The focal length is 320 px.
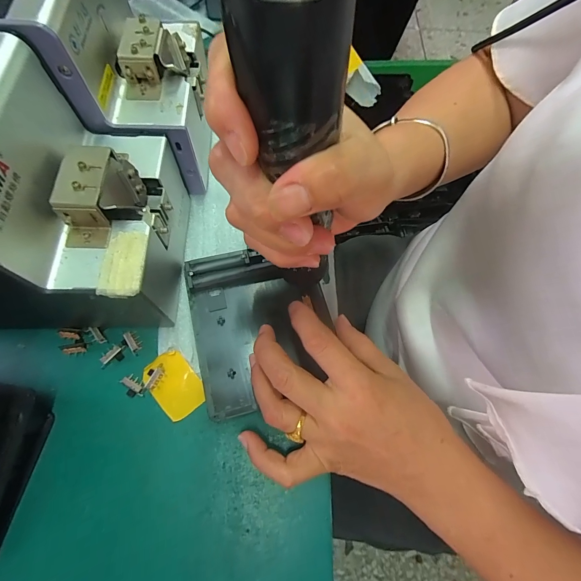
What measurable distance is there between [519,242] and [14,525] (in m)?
0.35

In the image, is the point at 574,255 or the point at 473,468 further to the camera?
the point at 473,468

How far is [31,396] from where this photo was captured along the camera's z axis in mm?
217

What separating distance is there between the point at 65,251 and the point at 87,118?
0.327 ft

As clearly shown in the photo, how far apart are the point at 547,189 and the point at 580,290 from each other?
52 mm

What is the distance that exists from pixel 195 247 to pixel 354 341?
16.2 cm

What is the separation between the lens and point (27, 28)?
0.17 meters

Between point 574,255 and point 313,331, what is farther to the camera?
point 313,331

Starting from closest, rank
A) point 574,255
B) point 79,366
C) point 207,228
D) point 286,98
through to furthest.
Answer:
point 286,98
point 574,255
point 79,366
point 207,228

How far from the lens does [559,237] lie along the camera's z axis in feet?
0.49

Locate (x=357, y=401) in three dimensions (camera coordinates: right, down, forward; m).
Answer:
(0.040, 0.066, 0.191)

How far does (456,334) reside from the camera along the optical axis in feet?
0.79

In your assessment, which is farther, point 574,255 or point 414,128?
point 414,128

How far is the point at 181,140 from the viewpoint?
0.813 ft

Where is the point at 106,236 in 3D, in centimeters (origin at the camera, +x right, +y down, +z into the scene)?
(-11.6, -3.4, 20.2)

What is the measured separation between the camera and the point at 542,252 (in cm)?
15.9

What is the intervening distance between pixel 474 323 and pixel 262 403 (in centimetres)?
15.6

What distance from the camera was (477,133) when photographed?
0.838 ft

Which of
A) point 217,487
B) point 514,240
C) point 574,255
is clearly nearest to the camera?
point 574,255

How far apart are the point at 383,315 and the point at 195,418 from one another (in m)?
0.23

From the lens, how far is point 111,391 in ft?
0.80

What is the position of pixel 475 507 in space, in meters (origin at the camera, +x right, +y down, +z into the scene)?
(0.107, 0.125, 0.186)

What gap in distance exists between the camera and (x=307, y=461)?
0.21 meters
